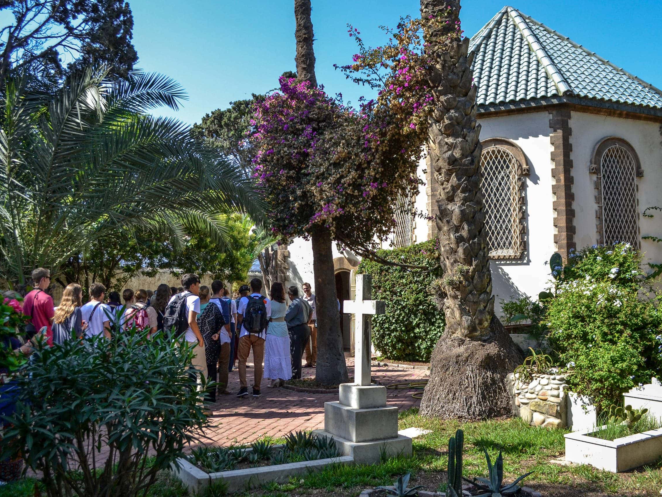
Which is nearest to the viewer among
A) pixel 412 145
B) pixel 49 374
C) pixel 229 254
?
pixel 49 374

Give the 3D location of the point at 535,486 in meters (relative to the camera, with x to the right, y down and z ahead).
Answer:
(1.73, 2.01, 5.09)

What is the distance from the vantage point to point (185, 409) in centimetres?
376

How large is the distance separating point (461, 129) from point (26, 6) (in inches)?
332

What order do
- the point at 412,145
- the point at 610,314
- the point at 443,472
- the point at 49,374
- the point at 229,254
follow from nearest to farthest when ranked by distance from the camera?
the point at 49,374 < the point at 443,472 < the point at 610,314 < the point at 412,145 < the point at 229,254

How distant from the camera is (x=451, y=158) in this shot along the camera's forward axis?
8.15 metres

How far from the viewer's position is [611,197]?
13.8 meters

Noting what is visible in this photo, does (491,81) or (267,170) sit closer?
(267,170)

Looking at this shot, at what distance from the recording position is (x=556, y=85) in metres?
13.3

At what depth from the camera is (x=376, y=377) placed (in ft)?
39.5

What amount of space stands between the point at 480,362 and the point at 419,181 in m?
3.46

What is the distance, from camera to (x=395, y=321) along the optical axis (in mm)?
14224

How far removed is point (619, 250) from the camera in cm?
905

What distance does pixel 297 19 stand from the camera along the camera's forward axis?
11.0 metres

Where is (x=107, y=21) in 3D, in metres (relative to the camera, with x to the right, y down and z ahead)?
(-4.61, -4.69, 12.43)

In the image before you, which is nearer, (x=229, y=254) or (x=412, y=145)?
(x=412, y=145)

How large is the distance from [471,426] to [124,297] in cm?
524

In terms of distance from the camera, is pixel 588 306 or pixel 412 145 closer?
pixel 588 306

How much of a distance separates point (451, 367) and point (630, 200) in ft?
28.2

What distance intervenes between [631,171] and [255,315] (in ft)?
32.2

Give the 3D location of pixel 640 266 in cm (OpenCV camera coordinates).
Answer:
(699, 40, 1359)

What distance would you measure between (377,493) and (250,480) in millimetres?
1123

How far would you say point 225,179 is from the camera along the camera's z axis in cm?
931
